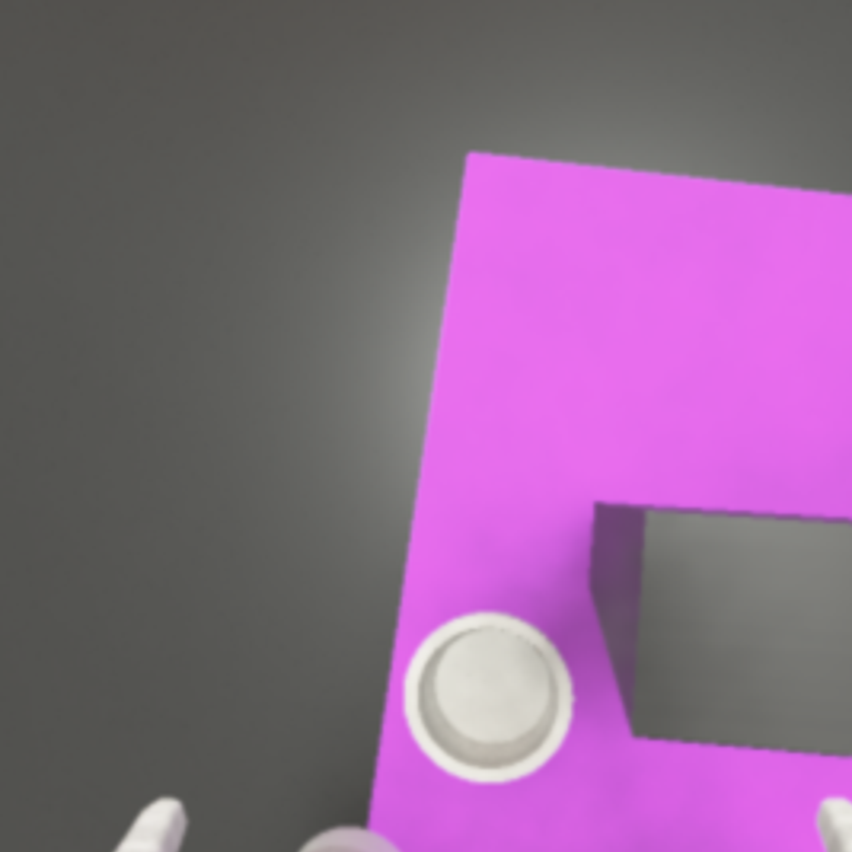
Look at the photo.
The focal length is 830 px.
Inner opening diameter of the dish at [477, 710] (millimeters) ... 46
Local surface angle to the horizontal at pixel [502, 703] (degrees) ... 0
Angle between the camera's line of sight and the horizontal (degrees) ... 79
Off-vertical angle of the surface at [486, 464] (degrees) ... 90
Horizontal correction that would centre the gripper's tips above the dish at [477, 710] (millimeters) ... 30
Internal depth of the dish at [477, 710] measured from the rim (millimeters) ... 18
